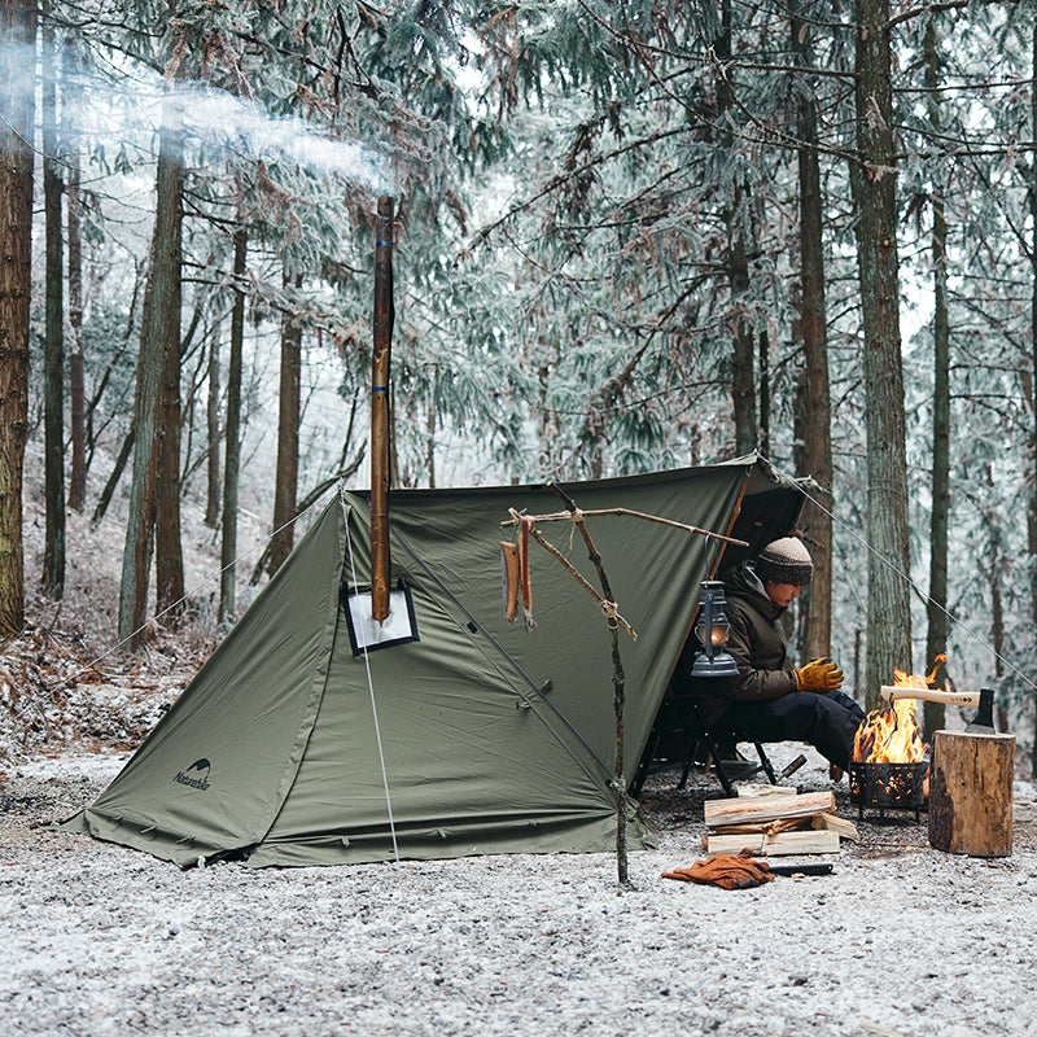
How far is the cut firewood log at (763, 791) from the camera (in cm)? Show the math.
Endpoints: (736, 790), (797, 790)
Actual size ≈ 28.3 cm
Size in the image = 797 - 736 = 61 px
Focal length ≈ 1090 px
Depth = focal length × actual size / size in the image = 1090 × 28.3 / 61 = 505.7 cm
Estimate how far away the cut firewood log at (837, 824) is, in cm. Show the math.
Endpoints: (811, 818), (858, 833)
Actual size ≈ 22.1 cm
Size in the image = √((858 - 811)² + (833 - 818)²) = 49 px
Depth = focal length × actual size / size in the image = 1090 × 22.1 / 49 = 491.6 cm
